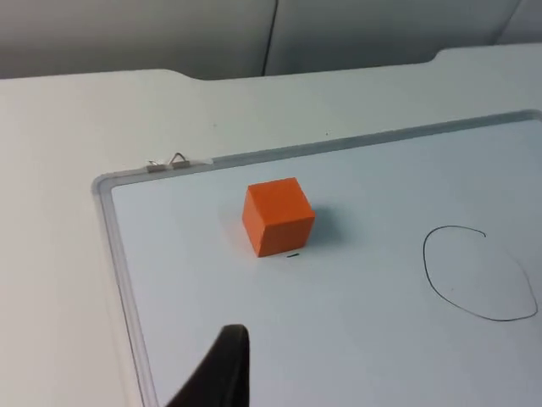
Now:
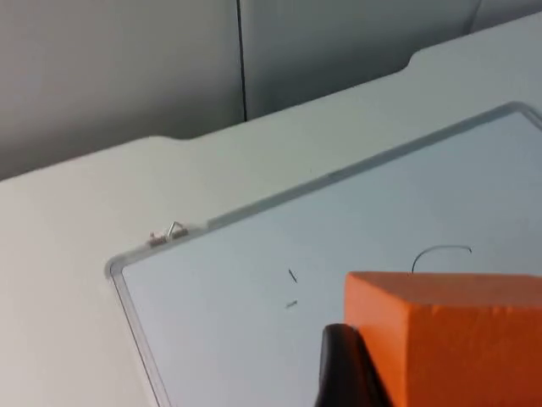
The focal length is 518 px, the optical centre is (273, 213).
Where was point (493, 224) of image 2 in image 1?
[510, 216]
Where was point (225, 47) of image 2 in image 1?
out of view
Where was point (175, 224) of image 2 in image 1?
[177, 155]
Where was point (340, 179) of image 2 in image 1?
[357, 146]
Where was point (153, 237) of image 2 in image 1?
[151, 164]
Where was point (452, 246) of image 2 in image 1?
[468, 229]
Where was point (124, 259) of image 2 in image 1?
[117, 178]
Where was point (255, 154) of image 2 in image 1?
[270, 108]
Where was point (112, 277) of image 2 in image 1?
[99, 194]
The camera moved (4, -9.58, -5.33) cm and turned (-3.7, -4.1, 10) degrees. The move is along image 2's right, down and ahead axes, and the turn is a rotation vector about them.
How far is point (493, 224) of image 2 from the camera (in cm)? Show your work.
In image 1: (510, 216)
Lens distortion: small
Without the rotation = (510, 216) rotated by (3.7, 4.1, -10) degrees = (551, 136)
Parallax in y = 136 - 224 = -88 px
Pixels from centre = 136 - 213 = -77 px
Depth = (focal length × move down - pixels from centre × move ahead) / parallax = (518 × (-9.58) - (-77) × (-5.33)) / (-88) = (-4962.44 - 410.41) / (-88) = -5372.85 / (-88) = 61.1 cm
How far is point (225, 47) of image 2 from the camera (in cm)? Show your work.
In image 1: out of view, so can't triangulate
Estimated depth ≈ 69.5 cm
